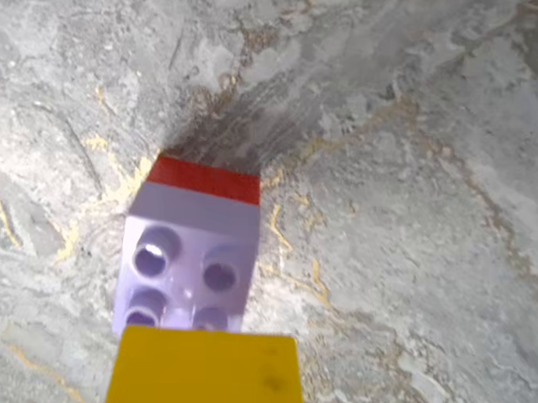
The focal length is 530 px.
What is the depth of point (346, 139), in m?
0.152
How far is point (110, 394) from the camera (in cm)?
8.4
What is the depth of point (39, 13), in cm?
14.9
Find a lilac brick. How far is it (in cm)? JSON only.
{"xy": [191, 233], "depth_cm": 12.2}
